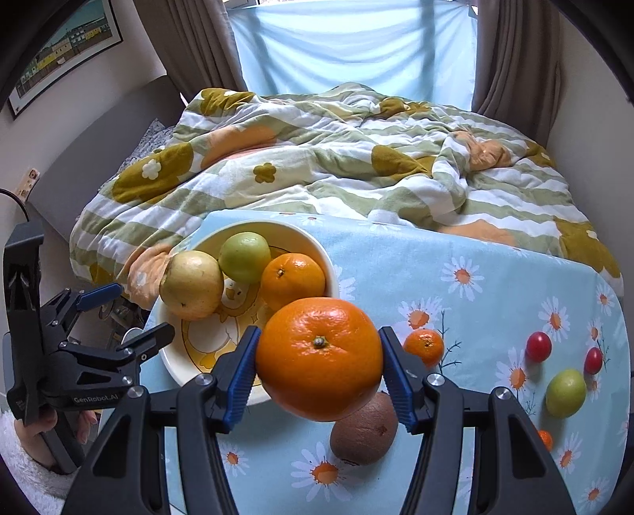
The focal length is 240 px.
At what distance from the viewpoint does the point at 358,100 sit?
2.729 ft

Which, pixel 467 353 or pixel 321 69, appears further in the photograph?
pixel 321 69

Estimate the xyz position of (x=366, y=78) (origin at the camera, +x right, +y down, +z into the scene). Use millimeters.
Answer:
(267, -1052, 1005)

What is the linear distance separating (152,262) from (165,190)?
0.27 metres

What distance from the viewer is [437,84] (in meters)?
0.91

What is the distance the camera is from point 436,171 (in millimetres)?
502

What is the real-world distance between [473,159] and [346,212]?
0.46m

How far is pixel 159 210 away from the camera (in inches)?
24.65

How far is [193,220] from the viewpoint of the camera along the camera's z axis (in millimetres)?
624

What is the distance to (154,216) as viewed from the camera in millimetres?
621

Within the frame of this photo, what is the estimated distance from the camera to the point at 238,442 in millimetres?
181

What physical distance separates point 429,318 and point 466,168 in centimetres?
57.7

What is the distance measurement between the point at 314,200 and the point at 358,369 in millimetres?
510

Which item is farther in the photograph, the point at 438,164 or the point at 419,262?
the point at 438,164

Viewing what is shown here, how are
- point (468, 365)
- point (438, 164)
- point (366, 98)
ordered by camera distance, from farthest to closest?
point (366, 98) > point (438, 164) > point (468, 365)

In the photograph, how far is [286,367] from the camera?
0.287 ft

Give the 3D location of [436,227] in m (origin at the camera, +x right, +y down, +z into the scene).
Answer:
(0.255, -0.094, 0.475)
